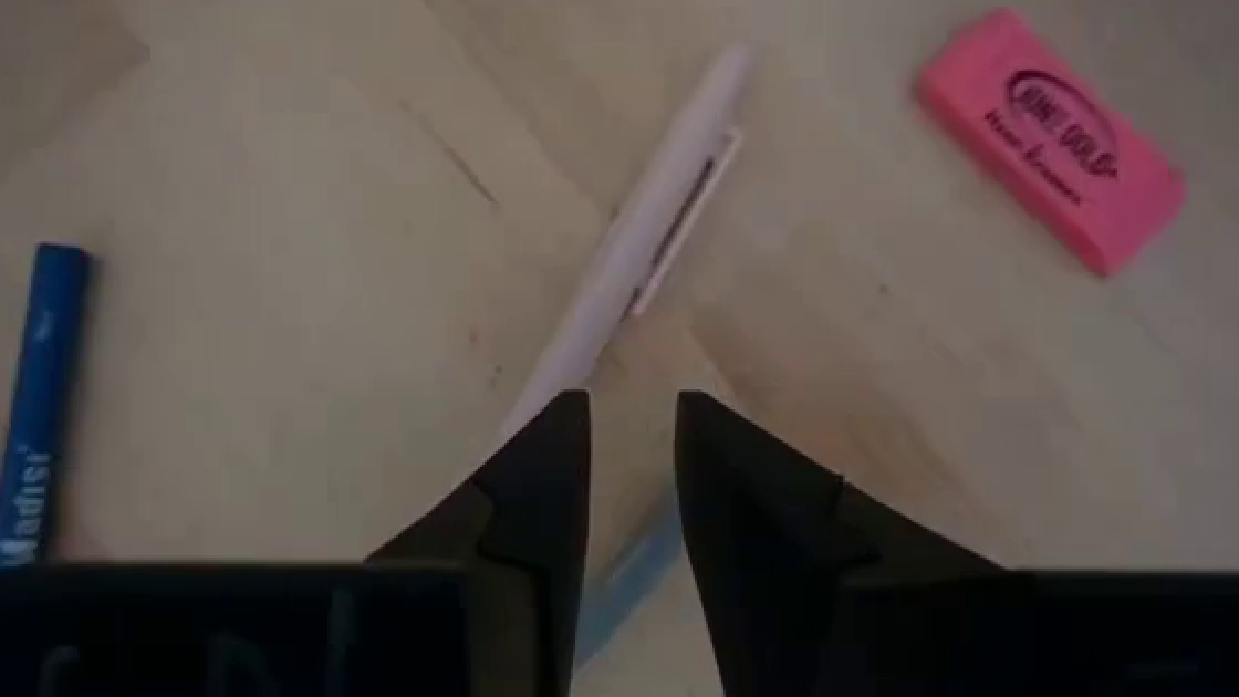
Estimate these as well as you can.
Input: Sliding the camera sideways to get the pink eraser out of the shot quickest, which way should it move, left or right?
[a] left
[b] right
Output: [a] left
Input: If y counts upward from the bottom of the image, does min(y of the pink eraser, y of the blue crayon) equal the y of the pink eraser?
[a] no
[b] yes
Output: [a] no
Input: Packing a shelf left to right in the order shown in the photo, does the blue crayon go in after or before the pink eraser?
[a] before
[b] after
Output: [a] before
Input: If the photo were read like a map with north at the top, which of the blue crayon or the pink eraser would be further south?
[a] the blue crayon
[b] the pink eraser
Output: [a] the blue crayon
